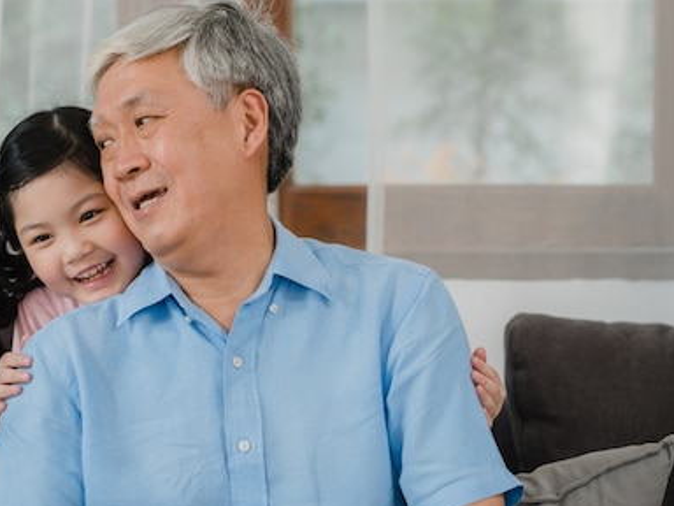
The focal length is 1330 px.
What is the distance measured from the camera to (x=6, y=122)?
2643 millimetres

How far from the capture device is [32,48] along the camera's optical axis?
8.69 ft

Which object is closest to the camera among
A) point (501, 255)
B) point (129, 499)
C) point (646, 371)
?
point (129, 499)

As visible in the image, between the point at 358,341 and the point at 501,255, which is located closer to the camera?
the point at 358,341

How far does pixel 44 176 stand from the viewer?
1935 millimetres

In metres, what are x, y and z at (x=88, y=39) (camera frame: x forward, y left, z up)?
(2.63, 0.50, 0.43)

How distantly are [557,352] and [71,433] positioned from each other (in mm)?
962

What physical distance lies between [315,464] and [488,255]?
1116 mm

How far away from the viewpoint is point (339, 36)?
2773 mm

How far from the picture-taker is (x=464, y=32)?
269 cm

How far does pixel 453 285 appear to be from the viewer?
2.63 m

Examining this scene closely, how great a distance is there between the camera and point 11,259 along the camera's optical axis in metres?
2.14

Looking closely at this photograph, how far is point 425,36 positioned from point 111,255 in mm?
990

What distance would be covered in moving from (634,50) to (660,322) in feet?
1.78

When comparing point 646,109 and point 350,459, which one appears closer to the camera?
point 350,459

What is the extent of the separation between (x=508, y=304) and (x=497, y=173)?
0.27 metres

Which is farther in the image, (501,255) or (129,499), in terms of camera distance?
(501,255)

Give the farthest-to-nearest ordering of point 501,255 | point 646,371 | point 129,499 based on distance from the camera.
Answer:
1. point 501,255
2. point 646,371
3. point 129,499

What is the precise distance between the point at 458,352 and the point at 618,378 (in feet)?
2.16

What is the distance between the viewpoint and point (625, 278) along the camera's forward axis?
105 inches

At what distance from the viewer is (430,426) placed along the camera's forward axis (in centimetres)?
161

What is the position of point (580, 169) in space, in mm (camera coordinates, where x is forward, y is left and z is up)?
(2681, -486, 167)

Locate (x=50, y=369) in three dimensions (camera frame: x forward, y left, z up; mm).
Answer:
(1628, 354, -144)
